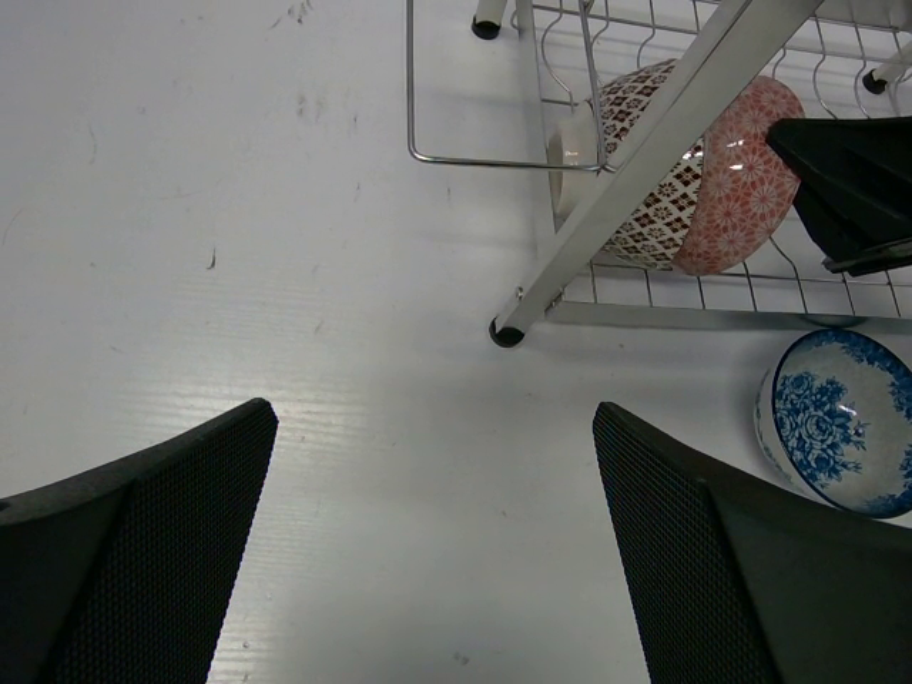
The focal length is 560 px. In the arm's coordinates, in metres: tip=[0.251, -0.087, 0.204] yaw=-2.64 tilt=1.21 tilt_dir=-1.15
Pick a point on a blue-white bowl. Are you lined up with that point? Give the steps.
Blue-white bowl: at (841, 429)
Going straight down, the gripper lands at: (377, 476)
Offset right in the picture ≈ 0.314 m
Offset up in the picture ≈ 0.038 m
Picture right, in the arm's axes = (cos(yaw), sin(yaw)) = (cos(-2.64), sin(-2.64)) = (-0.877, -0.481)
Picture up, in the arm's axes = (-sin(yaw), cos(yaw)) = (0.481, -0.877)
Move = offset right × picture right + offset up × picture up = 0.314 × (-0.877, -0.481) + 0.038 × (0.481, -0.877) = (-0.257, -0.184) m
New position = tip + move = (0.251, -0.087) + (-0.257, -0.184) = (-0.006, -0.271) m
Distance to move = √((-0.257)² + (-0.184)²) = 0.316 m
Lined up (within 0.02 m)? 0.316 ≥ 0.02, so no
